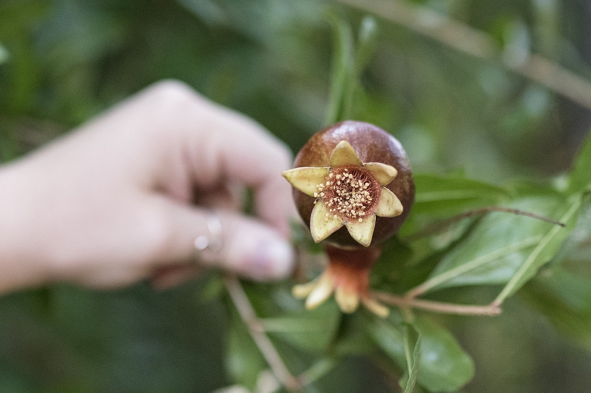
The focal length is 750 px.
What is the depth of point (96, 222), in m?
0.269
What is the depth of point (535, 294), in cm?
23.6
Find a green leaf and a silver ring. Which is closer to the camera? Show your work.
Green leaf: pixel (507, 246), depth: about 20.6 cm
Silver ring: pixel (212, 237), depth: about 28.7 cm
Depths: 20.6 < 28.7
Closer: green leaf
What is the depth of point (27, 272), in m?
0.271
